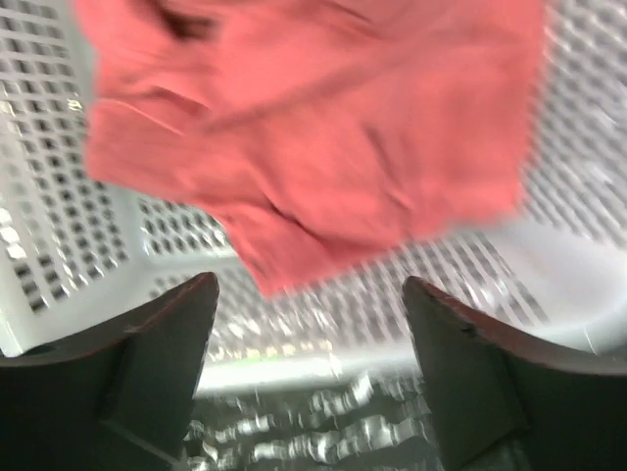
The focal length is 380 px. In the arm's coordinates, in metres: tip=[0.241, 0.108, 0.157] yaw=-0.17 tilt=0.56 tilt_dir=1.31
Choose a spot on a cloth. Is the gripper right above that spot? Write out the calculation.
Cloth: at (340, 130)
Going straight down, the gripper lands at: (302, 216)
Error right in the picture ≈ 0.021 m
Error up in the picture ≈ 0.056 m
Picture right, in the arm's axes = (cos(yaw), sin(yaw)) = (cos(-0.17), sin(-0.17)) = (0.986, -0.169)
Picture up, in the arm's axes = (-sin(yaw), cos(yaw)) = (0.169, 0.986)
Move = error right · picture right + error up · picture up = 0.021 · (0.986, -0.169) + 0.056 · (0.169, 0.986) = (0.030, 0.052) m
Goal = tip + move = (0.241, 0.108) + (0.030, 0.052) = (0.271, 0.160) m
Distance to move = √(0.030² + 0.052²) = 0.060 m
Lined up (within 0.02 m)? 0.060 ≥ 0.02, so no
